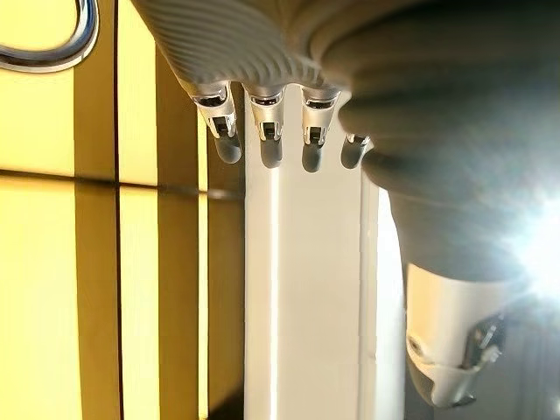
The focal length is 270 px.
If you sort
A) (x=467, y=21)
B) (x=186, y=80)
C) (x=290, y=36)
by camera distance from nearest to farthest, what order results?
1. (x=467, y=21)
2. (x=290, y=36)
3. (x=186, y=80)

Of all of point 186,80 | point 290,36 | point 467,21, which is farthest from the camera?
point 186,80

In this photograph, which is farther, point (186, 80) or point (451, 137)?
point (186, 80)

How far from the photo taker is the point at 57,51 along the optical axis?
37.2 centimetres

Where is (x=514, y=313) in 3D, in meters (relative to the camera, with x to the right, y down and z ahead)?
(0.073, 0.028, 0.087)

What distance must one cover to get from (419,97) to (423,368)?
111 millimetres

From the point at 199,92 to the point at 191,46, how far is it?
25 millimetres

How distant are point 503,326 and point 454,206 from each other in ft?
0.162

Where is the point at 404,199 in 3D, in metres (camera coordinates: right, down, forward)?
(0.033, -0.007, 0.075)

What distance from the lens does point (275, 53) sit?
0.086 meters

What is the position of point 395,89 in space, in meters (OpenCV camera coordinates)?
(0.024, -0.030, 0.061)

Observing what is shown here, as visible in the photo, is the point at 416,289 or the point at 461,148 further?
the point at 416,289

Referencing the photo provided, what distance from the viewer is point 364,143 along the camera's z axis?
18.7 centimetres

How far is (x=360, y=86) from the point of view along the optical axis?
0.066 metres

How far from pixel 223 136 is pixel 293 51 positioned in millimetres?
85

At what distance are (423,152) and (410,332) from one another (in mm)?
70

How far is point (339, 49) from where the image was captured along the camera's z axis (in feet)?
0.211

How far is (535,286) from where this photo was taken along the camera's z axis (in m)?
0.080

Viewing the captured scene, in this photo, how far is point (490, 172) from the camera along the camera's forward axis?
6.2cm

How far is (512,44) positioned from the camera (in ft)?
0.163

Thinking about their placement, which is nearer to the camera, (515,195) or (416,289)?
(515,195)

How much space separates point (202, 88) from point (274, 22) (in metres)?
0.048

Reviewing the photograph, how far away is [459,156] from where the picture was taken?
62 mm
